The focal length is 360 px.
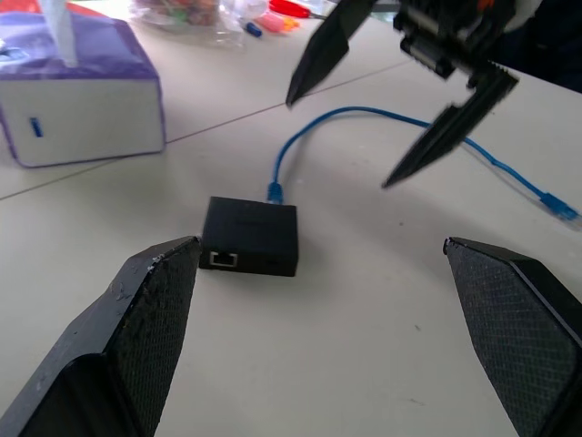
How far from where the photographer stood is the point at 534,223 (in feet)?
0.90

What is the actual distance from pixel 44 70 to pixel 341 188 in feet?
0.65

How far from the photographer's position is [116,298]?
0.07 meters

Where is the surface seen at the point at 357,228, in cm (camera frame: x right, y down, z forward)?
(4.5, 0.5, 23.3)

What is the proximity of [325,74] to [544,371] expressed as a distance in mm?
191

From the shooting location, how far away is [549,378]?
2.37 inches

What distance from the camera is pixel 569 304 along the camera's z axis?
63 millimetres

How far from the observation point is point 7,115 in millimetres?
200

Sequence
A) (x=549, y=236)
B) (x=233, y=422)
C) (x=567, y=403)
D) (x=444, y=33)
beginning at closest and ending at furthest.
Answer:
(x=567, y=403) < (x=233, y=422) < (x=444, y=33) < (x=549, y=236)

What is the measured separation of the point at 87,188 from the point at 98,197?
0.01 m

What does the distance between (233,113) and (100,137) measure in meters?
0.12

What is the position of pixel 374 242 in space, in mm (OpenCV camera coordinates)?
(54, 13, 226)

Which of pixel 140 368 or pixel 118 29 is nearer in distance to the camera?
pixel 140 368

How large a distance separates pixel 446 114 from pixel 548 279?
128 mm

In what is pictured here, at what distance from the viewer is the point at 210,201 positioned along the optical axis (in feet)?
0.69

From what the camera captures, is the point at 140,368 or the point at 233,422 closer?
the point at 140,368

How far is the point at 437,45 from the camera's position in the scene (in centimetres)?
18.3

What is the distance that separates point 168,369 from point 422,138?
6.24 inches

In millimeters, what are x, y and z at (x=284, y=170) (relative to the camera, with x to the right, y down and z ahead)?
(-4, -38, 267)

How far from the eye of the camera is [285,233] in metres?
0.20

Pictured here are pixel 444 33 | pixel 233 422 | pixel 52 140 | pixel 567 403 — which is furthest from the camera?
pixel 52 140

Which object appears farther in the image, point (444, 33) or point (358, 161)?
point (358, 161)

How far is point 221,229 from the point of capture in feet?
0.64
